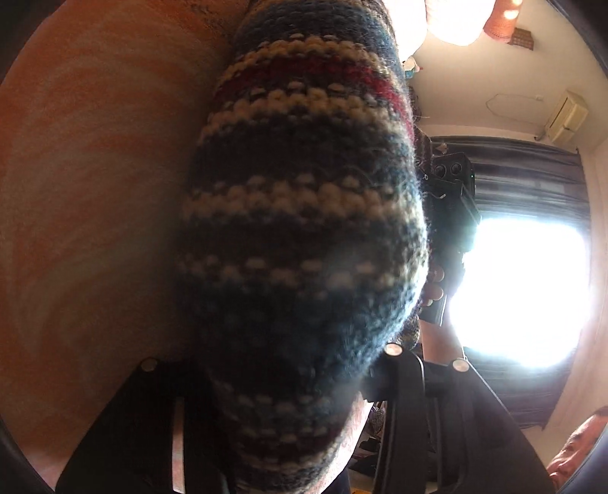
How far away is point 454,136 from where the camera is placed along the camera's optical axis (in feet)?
6.446

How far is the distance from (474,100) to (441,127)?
0.588 metres

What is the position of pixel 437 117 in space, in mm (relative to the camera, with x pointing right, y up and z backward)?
(1488, 1476, -1993)

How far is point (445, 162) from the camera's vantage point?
0.213 m

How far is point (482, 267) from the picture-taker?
6.420ft

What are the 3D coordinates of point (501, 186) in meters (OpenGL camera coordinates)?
(2.061, 0.662, -1.732)

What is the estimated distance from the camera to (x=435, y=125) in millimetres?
2122

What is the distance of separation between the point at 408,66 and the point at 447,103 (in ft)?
3.063

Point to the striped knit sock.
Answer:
[304,228]

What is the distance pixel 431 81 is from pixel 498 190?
1289mm

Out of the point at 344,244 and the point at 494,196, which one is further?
the point at 494,196

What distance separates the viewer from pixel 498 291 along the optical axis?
1.851 m

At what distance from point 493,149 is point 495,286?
1.486 metres

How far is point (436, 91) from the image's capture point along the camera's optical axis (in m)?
1.590

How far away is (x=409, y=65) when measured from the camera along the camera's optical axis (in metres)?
1.153

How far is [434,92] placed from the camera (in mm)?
1624
